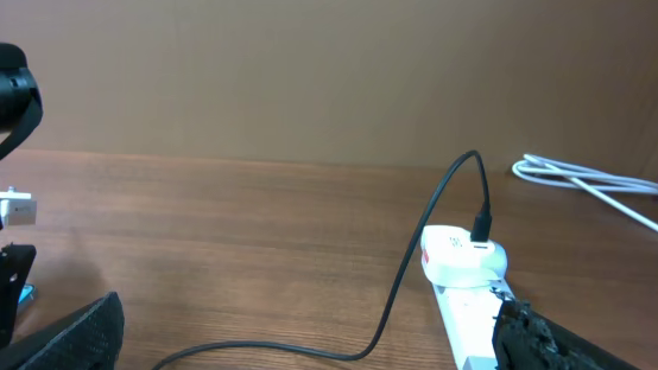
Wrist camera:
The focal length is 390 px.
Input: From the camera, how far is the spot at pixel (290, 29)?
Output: Roughly 54.7 cm from the viewpoint.
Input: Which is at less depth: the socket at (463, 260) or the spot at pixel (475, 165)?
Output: The socket at (463, 260) is closest.
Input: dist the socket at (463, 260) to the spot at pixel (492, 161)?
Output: Somewhere around 35.9 cm.
